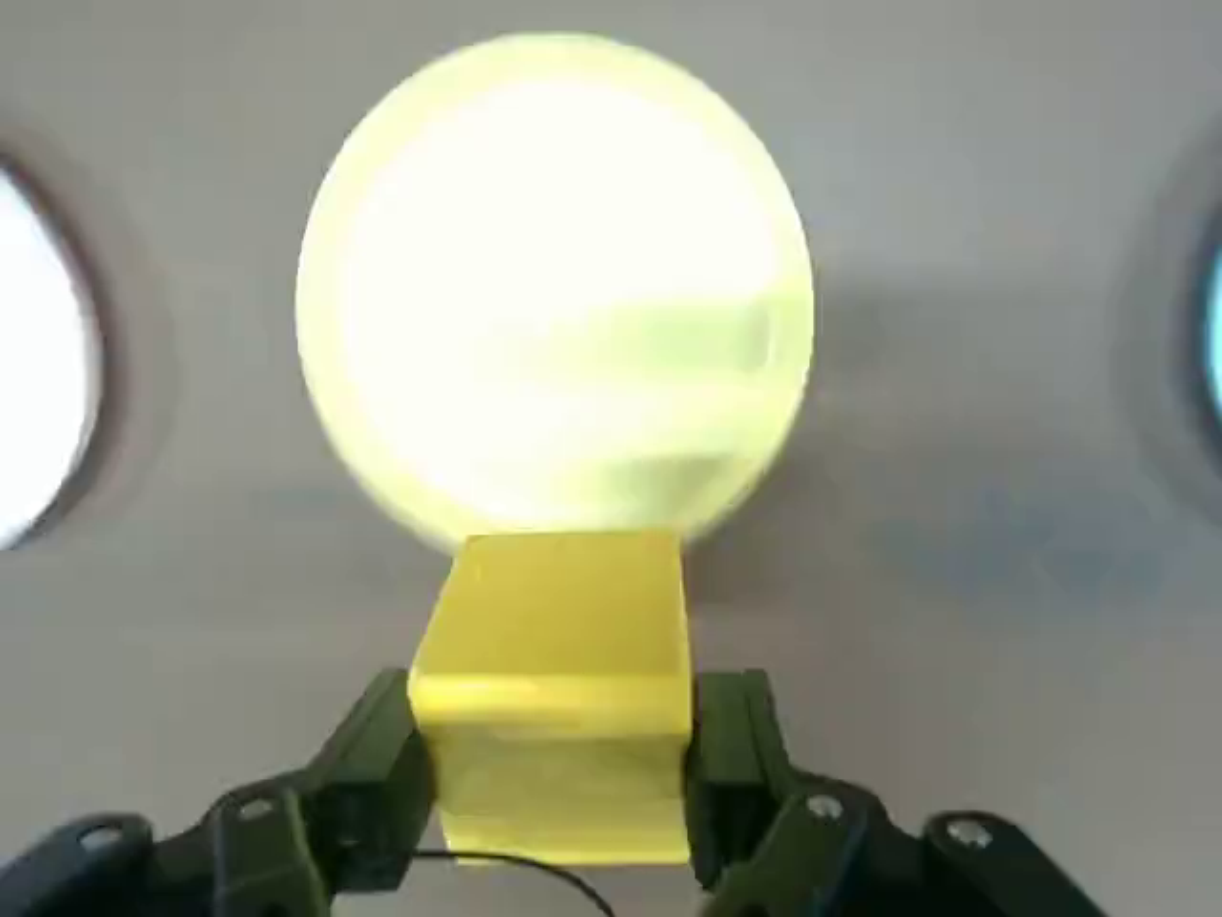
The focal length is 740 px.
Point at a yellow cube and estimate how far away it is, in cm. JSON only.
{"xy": [554, 681], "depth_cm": 11.8}
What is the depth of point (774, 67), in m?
0.250
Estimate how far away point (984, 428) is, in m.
0.272
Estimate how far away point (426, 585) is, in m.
0.308
